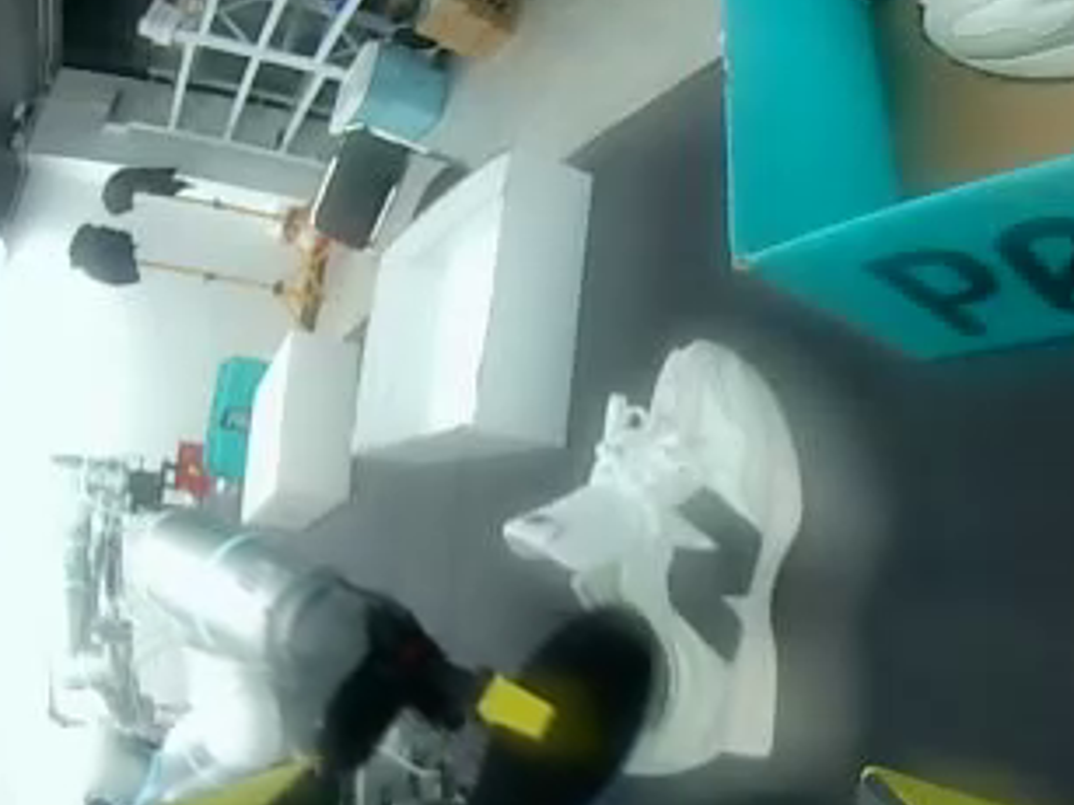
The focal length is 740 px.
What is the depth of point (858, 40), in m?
0.404
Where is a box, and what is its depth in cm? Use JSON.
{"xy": [470, 12], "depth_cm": 268.4}
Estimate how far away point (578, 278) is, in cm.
70.7
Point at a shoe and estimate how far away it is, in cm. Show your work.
Pixel: (680, 523)
Edge pixels: (609, 406), (776, 726)
Apparent span = √((776 − 609)² + (726 − 406)²) = 361 px
Real span ≈ 23.8 cm
Depth = focal length × real span ÷ apparent span = 740 × 23.8 ÷ 361 = 48.8 cm
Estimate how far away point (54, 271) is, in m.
3.574
